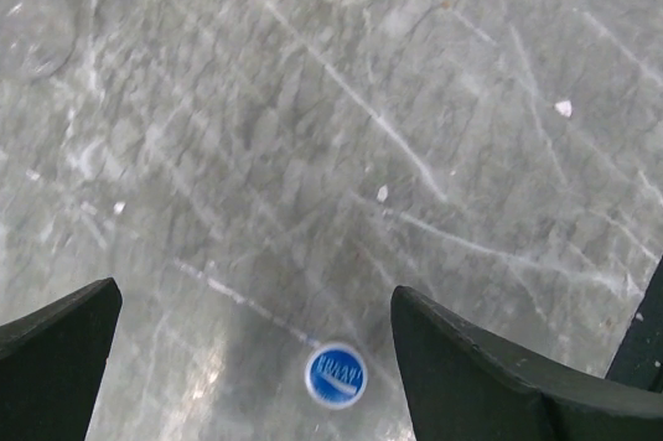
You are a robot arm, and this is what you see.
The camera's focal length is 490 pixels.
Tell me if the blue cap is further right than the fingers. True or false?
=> true
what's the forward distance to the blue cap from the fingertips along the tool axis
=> 1.2cm
